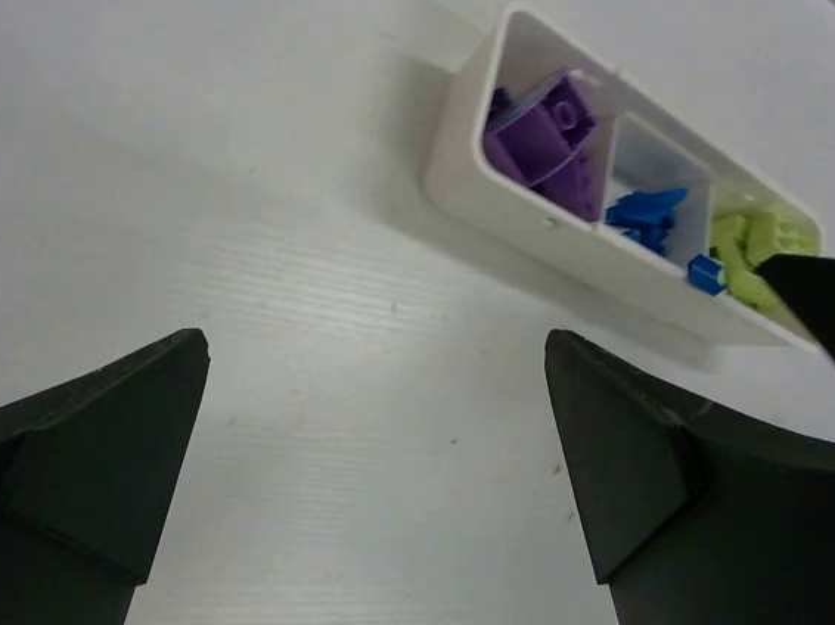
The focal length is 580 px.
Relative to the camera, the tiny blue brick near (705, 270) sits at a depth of 30cm.
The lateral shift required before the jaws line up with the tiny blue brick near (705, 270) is 16cm to the right.
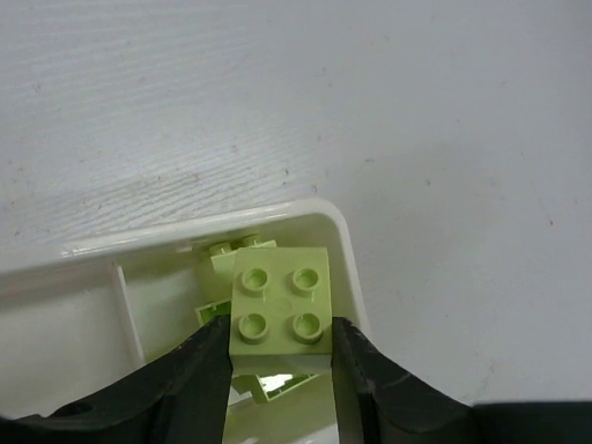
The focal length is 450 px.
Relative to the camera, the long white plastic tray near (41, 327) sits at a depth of 19cm.
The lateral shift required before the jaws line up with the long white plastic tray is 11cm to the left.
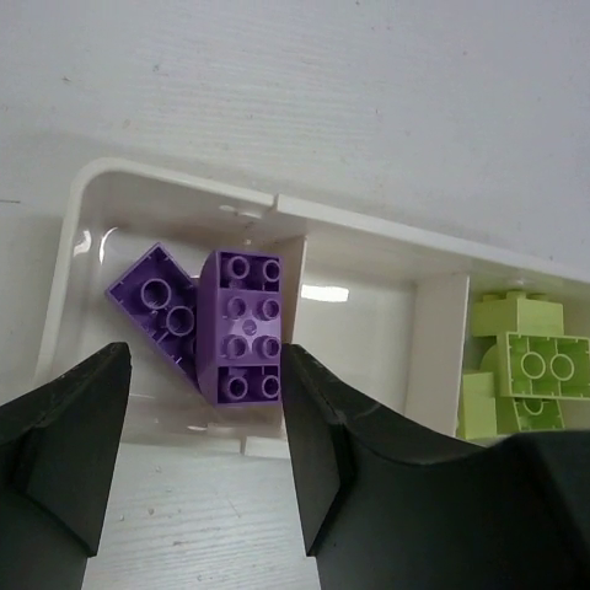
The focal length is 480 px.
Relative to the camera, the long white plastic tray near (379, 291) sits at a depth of 26cm.
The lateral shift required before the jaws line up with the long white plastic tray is 9cm to the right.
